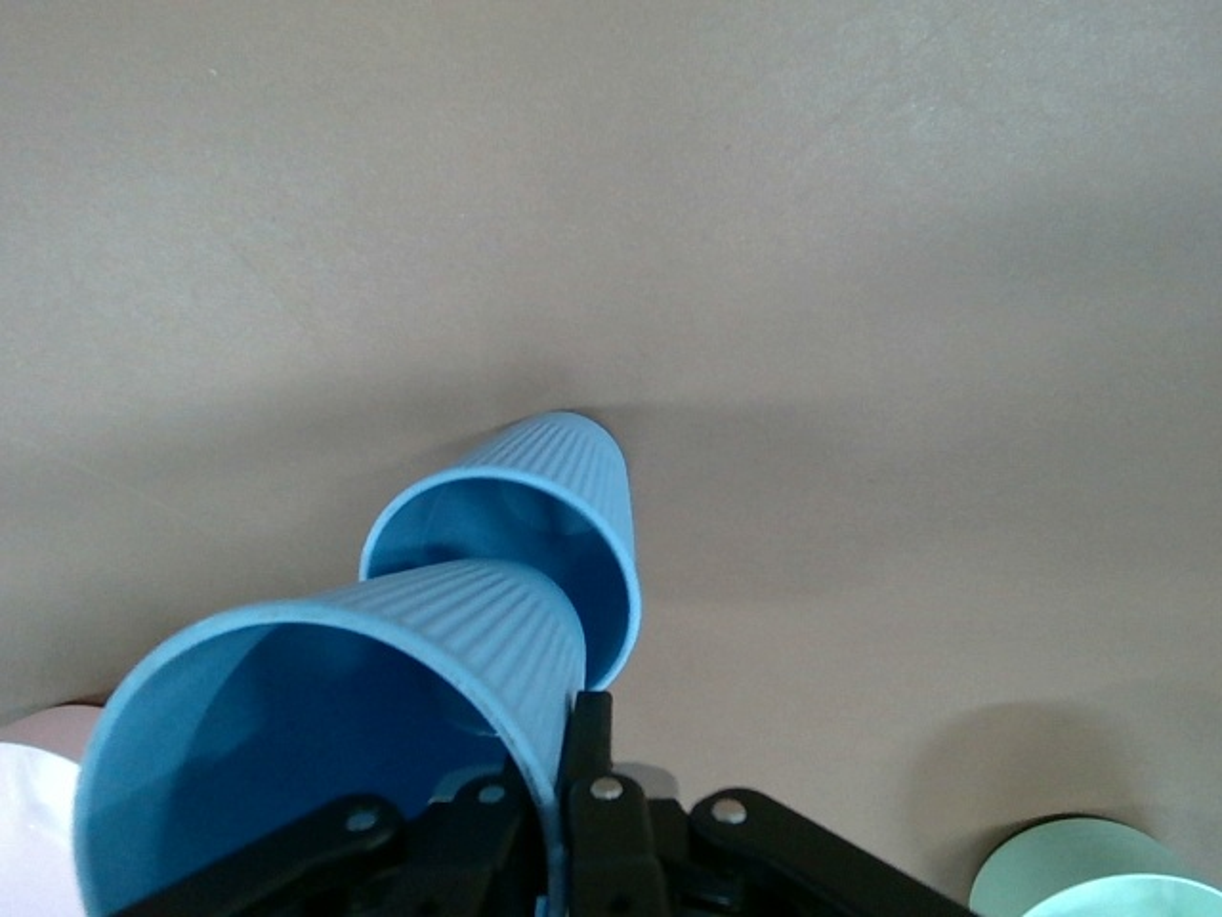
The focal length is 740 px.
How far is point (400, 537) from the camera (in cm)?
24.7
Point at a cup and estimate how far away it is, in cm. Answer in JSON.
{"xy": [478, 505], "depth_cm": 29.3}
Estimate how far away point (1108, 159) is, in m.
0.267
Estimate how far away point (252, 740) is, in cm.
16.2
